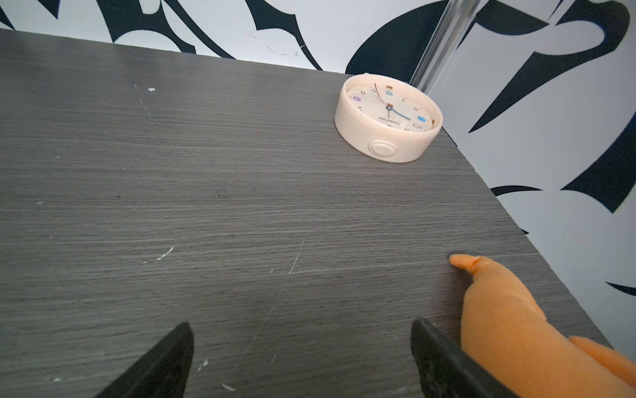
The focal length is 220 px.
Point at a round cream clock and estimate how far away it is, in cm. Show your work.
Position in the image: (387, 116)
Opposite edges: (339, 98), (433, 139)
Span in the image = √((433 − 339)² + (139 − 98)²) = 103 px
Physical span ≈ 11.4 cm
Depth = focal length × physical span ÷ span in the image = 220 × 11.4 ÷ 103 = 24.3 cm
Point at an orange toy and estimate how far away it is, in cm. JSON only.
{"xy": [544, 365], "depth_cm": 10.7}
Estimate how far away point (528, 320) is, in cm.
12.6
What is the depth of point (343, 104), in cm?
25.9
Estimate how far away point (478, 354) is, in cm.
12.9
